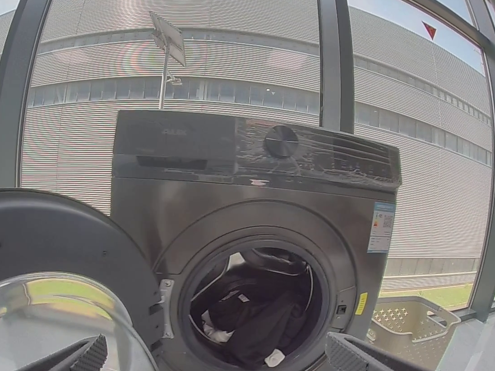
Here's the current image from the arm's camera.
distance the washing machine near (273, 205) to the round knob near (282, 142) (cm): 11.2
the round knob width (cm): 5.9
